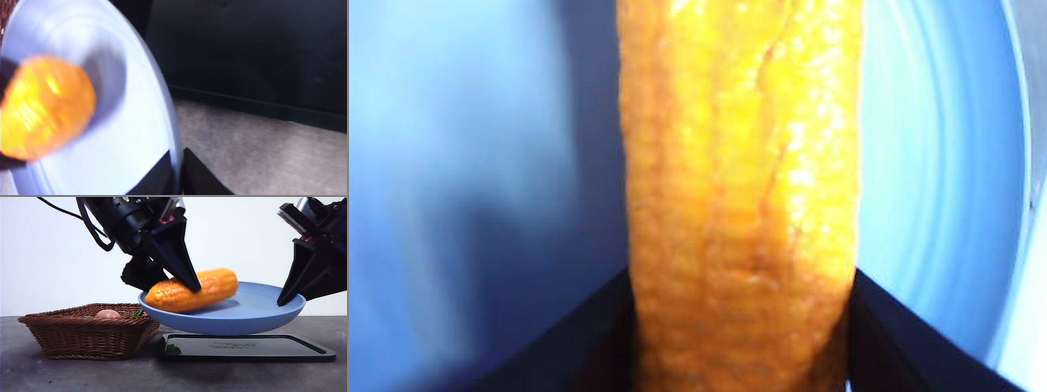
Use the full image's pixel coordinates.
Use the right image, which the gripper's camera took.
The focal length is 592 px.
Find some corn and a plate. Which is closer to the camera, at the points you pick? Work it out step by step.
Corn: at (737, 151), depth ~ 9.5 cm
Plate: at (456, 88), depth ~ 12.4 cm
Comparison: 9.5 < 12.4
Closer to the camera: corn
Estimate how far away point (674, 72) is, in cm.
9.7
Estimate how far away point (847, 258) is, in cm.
10.2
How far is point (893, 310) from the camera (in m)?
0.10
